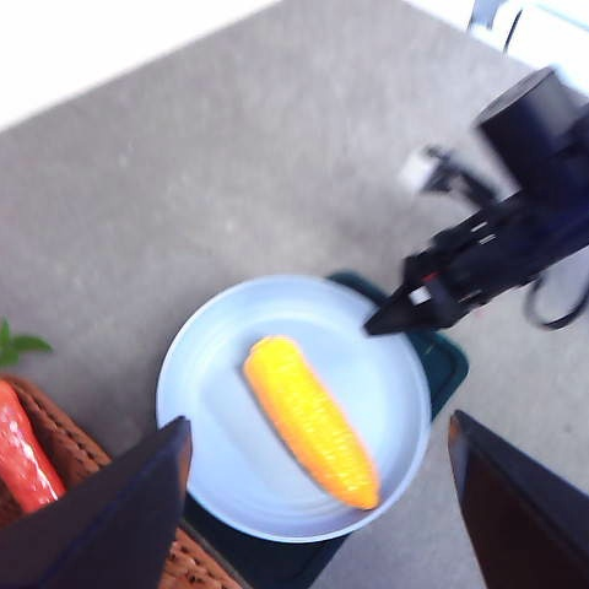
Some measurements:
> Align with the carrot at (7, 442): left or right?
left
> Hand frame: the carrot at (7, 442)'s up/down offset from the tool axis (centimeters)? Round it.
down: 15cm
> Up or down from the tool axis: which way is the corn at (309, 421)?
down
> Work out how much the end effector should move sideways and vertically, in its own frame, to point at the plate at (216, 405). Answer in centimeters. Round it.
left: 9cm, then down: 18cm
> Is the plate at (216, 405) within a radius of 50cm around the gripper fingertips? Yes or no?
yes
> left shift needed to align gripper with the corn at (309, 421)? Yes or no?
yes
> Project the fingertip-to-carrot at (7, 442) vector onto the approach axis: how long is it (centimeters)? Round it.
20cm
